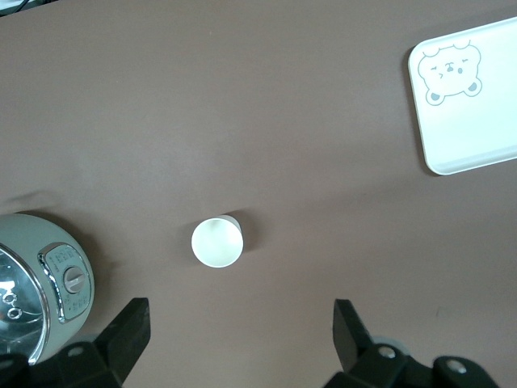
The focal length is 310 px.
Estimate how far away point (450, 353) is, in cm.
57.3
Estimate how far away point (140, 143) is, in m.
0.534
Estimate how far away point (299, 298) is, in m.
0.564
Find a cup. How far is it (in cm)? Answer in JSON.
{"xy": [227, 242], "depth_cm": 49.7}
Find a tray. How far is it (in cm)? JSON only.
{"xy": [462, 72], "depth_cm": 51.0}
